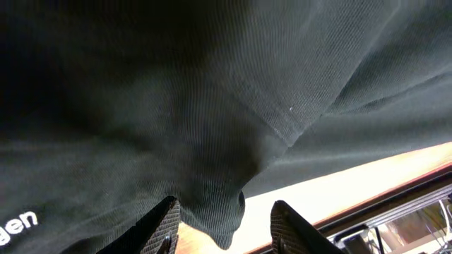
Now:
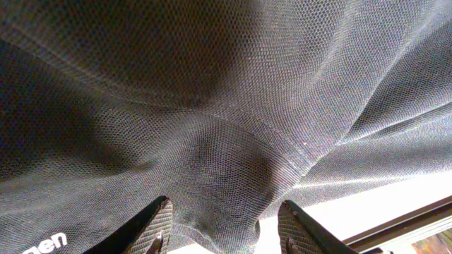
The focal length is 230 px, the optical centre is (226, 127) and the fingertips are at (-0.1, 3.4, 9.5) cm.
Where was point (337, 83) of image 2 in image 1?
[327, 40]
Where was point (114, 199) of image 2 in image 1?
[87, 174]
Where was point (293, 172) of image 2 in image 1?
[279, 141]
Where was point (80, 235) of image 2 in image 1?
[51, 213]
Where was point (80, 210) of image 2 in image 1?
[49, 187]
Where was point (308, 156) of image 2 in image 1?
[295, 124]
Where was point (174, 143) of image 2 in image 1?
[147, 107]
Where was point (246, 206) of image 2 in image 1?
[228, 178]
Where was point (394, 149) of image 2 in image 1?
[382, 123]
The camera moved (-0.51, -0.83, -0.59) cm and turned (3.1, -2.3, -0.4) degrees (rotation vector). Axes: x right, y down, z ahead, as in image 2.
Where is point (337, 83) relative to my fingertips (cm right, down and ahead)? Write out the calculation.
Match in image 1: (327, 40)
Lens distortion: small
Corrected for the turn = (327, 40) rotated by (-3.1, 2.3, 0.4) degrees = (337, 53)
Disparity in y = 53 - 83 = -30 px
Pixels from centre = 53 - 127 = -74 px
Depth = (focal length * move down - pixels from centre * move ahead) / disparity = (230 * (-0.83) - (-74) * (-0.59)) / (-30) = (-190.9 - 43.66) / (-30) = -234.56 / (-30) = 7.8 cm
Right of the camera = (x - centre x) * depth / focal length = (337 - 226) * 7.8 / 230 = 3.8 cm
Down from the camera = (y - centre y) * depth / focal length = (83 - 127) * 7.8 / 230 = -1.5 cm
From the fingertips = (right, down, depth) - fingertips = (3.8, -1.5, 7.8) - (-0.1, 3.4, 9.5) = (3.9, -4.9, -1.7) cm
Between the fingers? no
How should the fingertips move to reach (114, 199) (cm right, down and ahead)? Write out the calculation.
Match in image 1: (87, 174)
Lens distortion: small
Corrected for the turn = (87, 174) rotated by (-3.1, 2.3, 0.4) degrees = (97, 185)
Disparity in x = 97 - 114 = -17 px
Pixels from centre = 97 - 226 = -129 px
Depth = (focal length * move right - pixels from centre * move ahead) / disparity = (230 * (-0.51) - (-129) * (-0.59)) / (-17) = (-117.3 - 76.11) / (-17) = -193.41 / (-17) = 11.4 cm
Right of the camera = (x - centre x) * depth / focal length = (114 - 226) * 11.4 / 230 = -5.6 cm
Down from the camera = (y - centre y) * depth / focal length = (199 - 127) * 11.4 / 230 = 3.6 cm
From the fingertips = (right, down, depth) - fingertips = (-5.6, 3.6, 11.4) - (-0.1, 3.4, 9.5) = (-5.5, 0.2, 1.9) cm
Between the fingers? no
